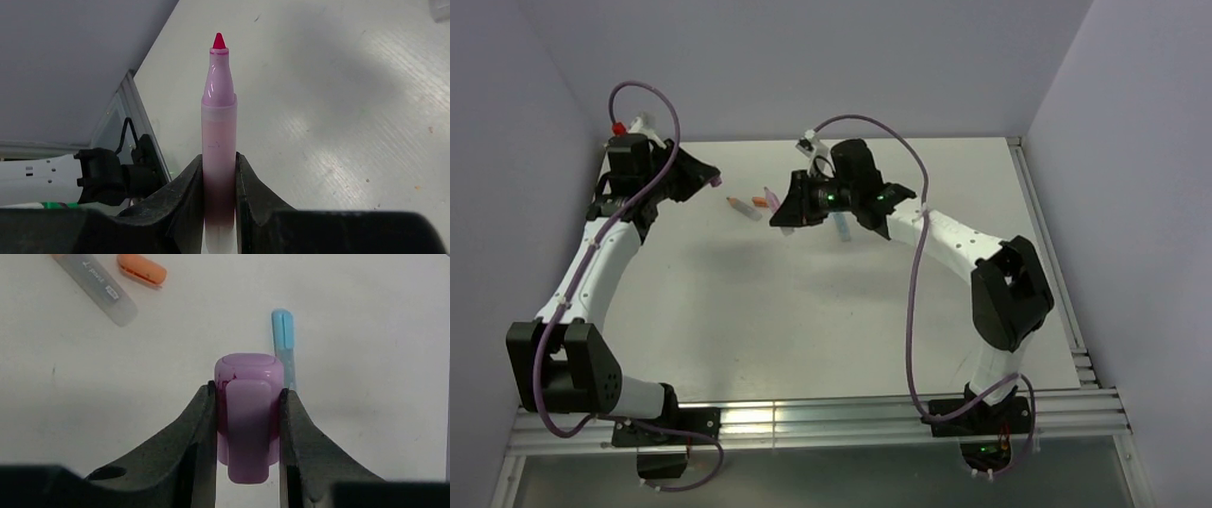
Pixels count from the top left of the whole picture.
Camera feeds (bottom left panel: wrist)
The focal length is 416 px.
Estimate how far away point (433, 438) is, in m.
0.771
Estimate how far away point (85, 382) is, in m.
0.340
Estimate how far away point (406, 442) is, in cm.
69.8
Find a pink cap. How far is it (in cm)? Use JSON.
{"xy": [249, 429], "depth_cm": 14.0}
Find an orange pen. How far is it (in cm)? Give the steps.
Pixel: (90, 273)
Opposite edges: (73, 279), (95, 258)
Apparent size = √((95 - 73)² + (279 - 258)²) = 30 px
Physical size ≈ 2.5 cm
Depth = focal length · physical size / apparent size = 416 · 2.5 / 30 = 34.7 cm
